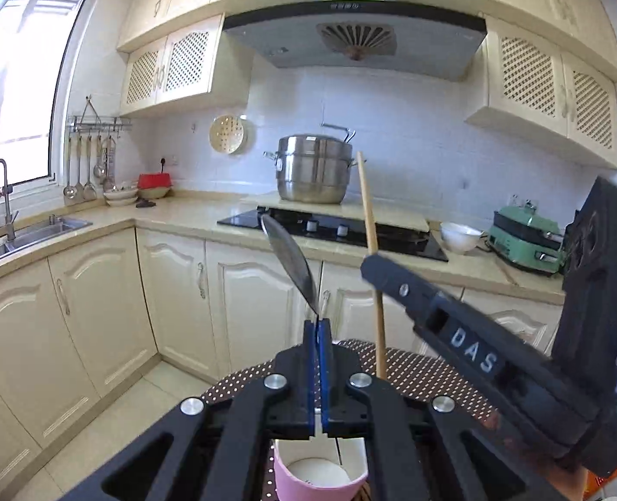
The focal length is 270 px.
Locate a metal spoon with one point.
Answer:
[288,262]

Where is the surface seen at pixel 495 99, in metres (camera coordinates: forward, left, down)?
(0.613, -0.614, -0.508)

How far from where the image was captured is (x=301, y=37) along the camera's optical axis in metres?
0.752

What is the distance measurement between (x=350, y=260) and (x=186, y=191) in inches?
46.91

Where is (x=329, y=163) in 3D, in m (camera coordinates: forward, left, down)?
(0.880, -0.073, -0.299)

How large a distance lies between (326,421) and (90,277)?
1.025 m

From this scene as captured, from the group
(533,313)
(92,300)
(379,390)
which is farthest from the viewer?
(92,300)

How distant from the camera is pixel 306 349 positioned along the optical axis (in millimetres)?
99

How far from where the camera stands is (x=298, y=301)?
78.0 cm

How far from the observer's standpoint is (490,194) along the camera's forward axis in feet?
3.136

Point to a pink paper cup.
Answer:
(311,497)

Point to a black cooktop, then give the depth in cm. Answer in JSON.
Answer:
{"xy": [332, 231], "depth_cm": 84.6}

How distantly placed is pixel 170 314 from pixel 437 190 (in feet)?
4.111

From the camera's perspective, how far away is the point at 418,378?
352 millimetres

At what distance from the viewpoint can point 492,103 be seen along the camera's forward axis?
0.623 m

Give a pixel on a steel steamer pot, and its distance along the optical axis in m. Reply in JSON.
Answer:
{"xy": [313, 168], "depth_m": 0.876}

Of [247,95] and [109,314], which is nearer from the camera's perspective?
[109,314]

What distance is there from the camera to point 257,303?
2.726 feet

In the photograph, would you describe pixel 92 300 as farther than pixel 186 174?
No

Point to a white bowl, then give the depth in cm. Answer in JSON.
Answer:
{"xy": [460, 236], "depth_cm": 72.2}

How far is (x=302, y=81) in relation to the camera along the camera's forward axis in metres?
1.087

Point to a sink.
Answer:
(20, 235)

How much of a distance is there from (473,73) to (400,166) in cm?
52.9
